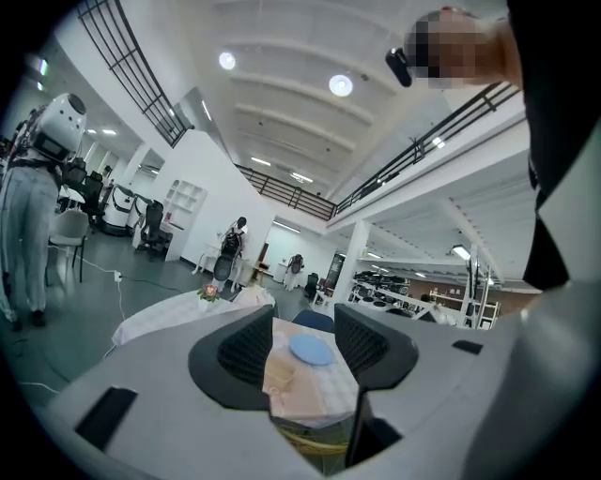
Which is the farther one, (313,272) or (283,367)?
(313,272)

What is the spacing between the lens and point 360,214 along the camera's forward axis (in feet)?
9.226

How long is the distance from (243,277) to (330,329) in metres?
2.380

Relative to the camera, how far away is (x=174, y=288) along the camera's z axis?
1692 millimetres

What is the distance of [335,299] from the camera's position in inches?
99.14

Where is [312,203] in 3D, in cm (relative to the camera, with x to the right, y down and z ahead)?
(36.2, -130.0, 518.5)

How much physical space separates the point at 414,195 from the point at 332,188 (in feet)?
19.326

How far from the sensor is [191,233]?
2.989 metres

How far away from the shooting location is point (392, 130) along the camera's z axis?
9.260ft

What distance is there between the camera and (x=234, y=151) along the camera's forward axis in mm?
6253

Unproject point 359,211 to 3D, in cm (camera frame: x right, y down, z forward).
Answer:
(121.7, -58.7, 289.9)

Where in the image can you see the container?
(281, 372)

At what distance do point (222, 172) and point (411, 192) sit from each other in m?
4.043

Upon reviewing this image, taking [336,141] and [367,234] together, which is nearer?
[367,234]

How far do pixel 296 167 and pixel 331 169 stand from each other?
82.21 inches

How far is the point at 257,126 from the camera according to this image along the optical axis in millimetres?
5345

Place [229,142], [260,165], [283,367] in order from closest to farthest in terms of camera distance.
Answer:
[283,367] → [229,142] → [260,165]

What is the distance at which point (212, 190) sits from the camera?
3126mm
